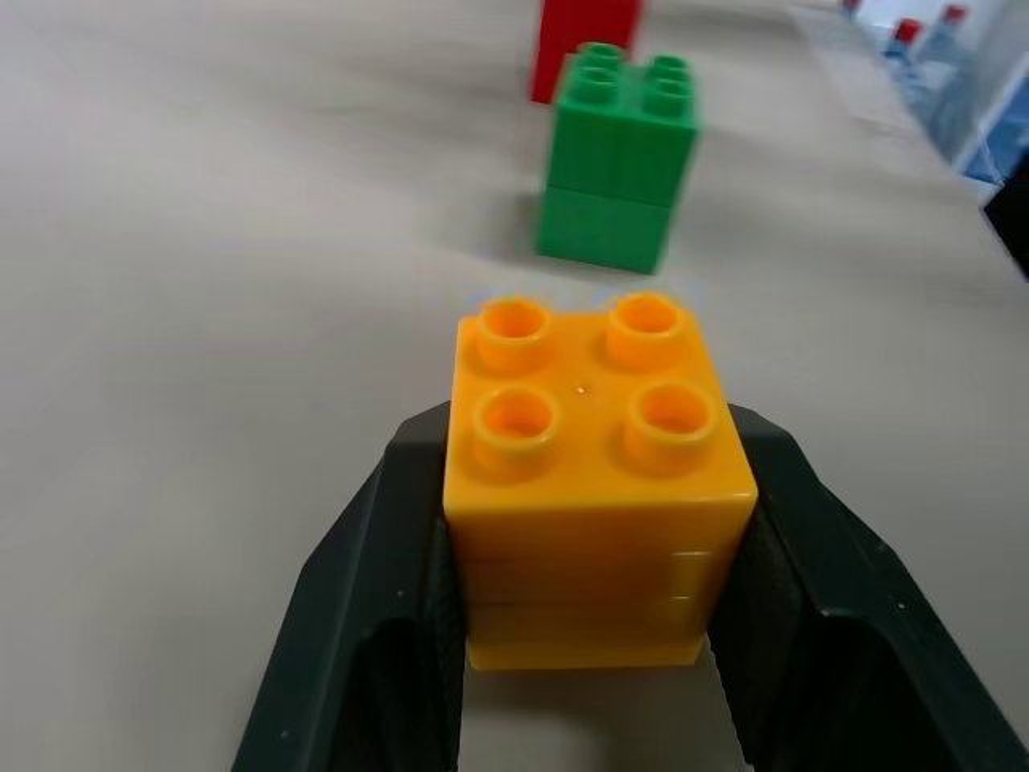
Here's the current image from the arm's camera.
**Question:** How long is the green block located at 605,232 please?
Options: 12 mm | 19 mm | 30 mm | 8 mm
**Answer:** 30 mm

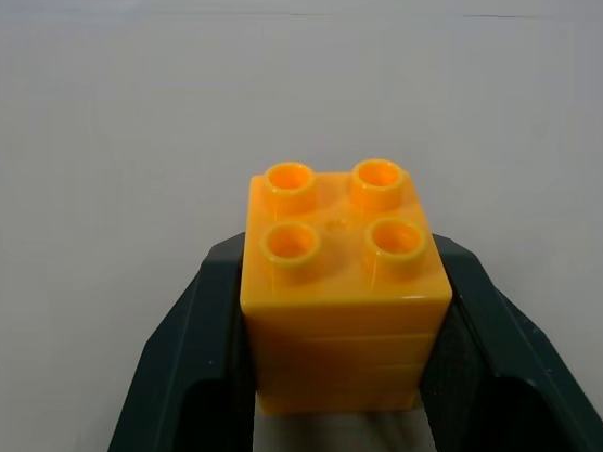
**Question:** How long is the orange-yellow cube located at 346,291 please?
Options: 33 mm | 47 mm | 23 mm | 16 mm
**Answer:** 47 mm

